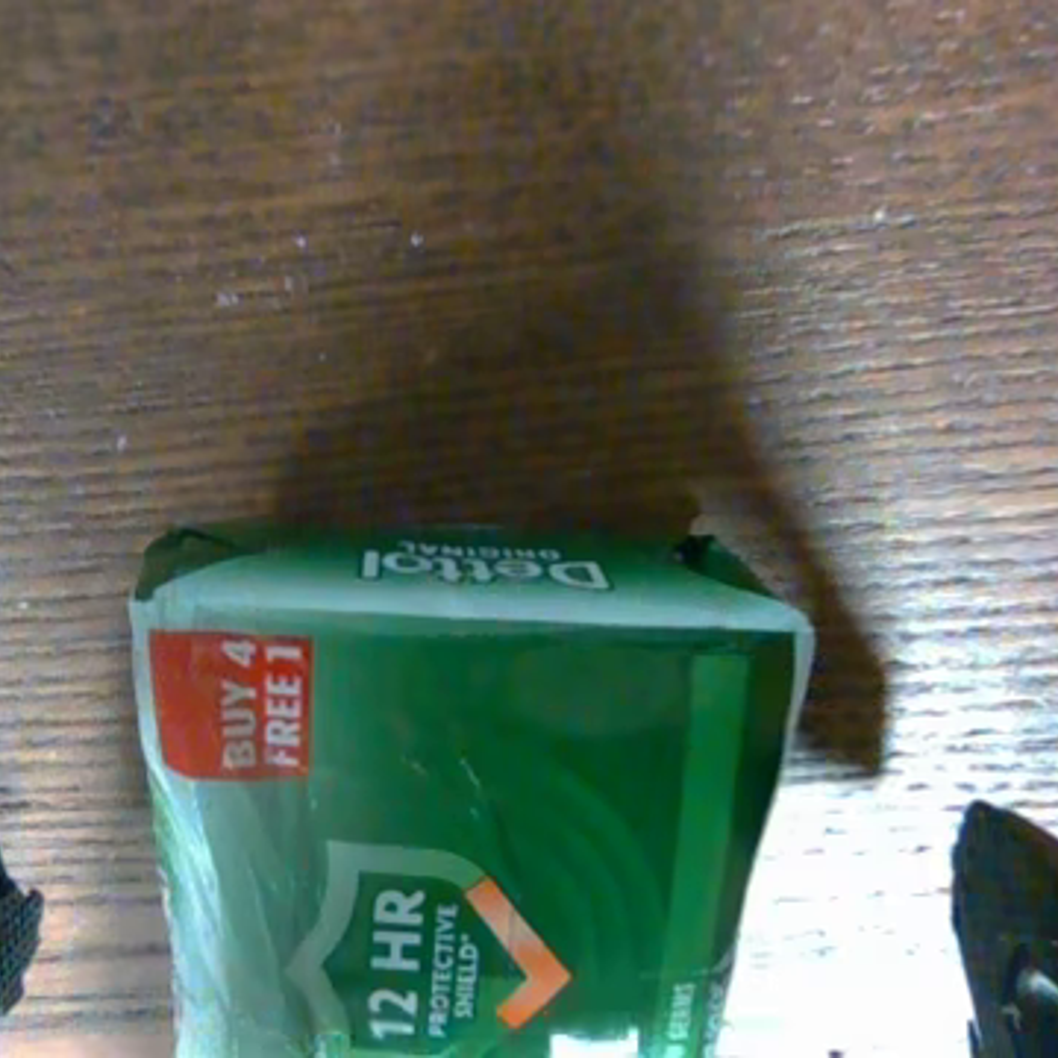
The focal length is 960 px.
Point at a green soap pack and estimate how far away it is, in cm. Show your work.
Position in the image: (465, 715)
Edge pixels: (154, 790), (774, 790)
Span in the image = 774 - 154 = 620 px
True span ≈ 5.0 cm
Depth = focal length * true span / span in the image = 960 * 5.0 / 620 = 7.7 cm
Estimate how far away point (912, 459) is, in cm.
9.8
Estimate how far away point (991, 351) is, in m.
0.094
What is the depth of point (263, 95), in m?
0.088
